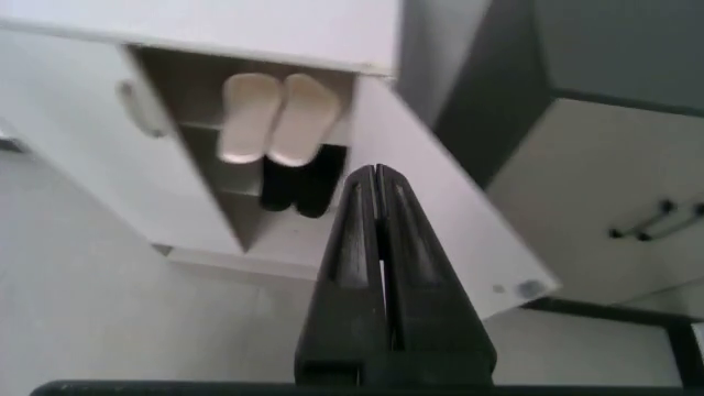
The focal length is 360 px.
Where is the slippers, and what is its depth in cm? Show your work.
Position in the image: (299, 123)
Edge pixels: (281, 116), (330, 128)
Size in pixels = √((330 − 281)² + (128 − 116)²) = 50 px
Actual size ≈ 8.7 cm
Distance from the camera = focal length × actual size ÷ size in pixels = 360 × 8.7 ÷ 50 = 62.6 cm
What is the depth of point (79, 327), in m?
1.068
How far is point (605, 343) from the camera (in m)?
1.108
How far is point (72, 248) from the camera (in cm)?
115.5
